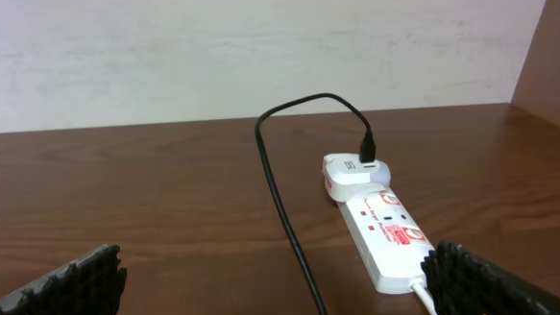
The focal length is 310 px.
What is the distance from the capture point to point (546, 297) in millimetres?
65

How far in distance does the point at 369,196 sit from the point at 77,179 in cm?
40.6

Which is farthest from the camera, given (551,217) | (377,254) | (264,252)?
(551,217)

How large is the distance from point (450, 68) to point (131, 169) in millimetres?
616

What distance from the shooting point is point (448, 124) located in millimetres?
587

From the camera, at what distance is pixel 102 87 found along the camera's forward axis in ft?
1.83

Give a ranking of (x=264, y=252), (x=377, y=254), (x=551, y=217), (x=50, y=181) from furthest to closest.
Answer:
(x=50, y=181)
(x=551, y=217)
(x=264, y=252)
(x=377, y=254)

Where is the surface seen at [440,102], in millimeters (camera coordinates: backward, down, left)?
(-661, -115, -333)

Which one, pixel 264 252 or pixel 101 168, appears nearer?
pixel 264 252

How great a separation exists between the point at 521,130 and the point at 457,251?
606 millimetres

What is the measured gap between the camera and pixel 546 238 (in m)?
0.34

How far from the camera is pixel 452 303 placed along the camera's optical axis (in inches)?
3.48

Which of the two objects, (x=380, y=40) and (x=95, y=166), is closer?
(x=95, y=166)

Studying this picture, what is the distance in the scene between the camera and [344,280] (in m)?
0.29

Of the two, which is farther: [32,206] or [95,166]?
[95,166]

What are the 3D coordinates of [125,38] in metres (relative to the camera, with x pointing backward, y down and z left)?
(-0.522, -0.203, 0.265)

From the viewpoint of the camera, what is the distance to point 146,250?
319 mm

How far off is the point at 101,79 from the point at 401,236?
55.1cm

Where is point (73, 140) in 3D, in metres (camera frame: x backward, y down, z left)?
(-0.550, -0.031, 0.377)

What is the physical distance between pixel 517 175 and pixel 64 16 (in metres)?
0.73

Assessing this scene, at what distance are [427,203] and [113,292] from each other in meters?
0.38

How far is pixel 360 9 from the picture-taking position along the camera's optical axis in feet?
1.80

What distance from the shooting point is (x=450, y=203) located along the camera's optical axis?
387 mm
